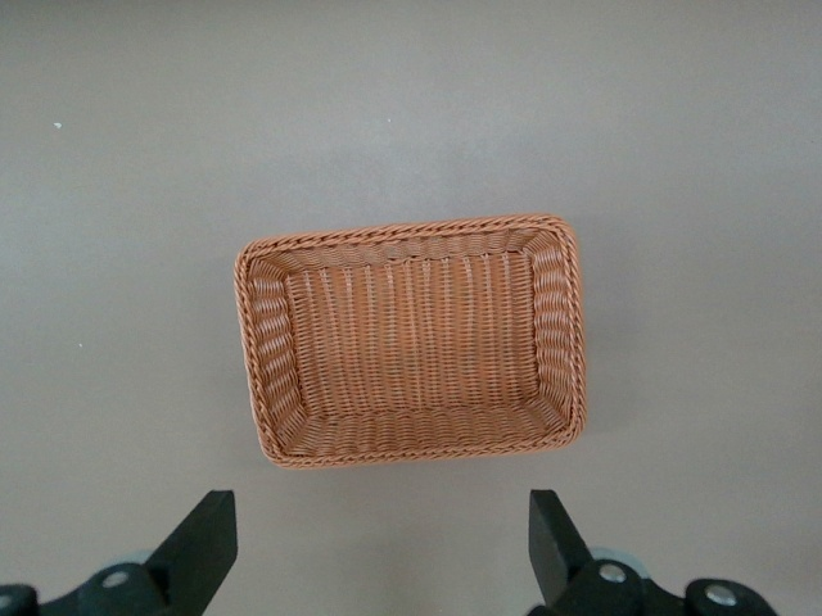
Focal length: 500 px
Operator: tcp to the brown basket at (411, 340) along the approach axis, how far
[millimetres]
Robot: 393 mm.
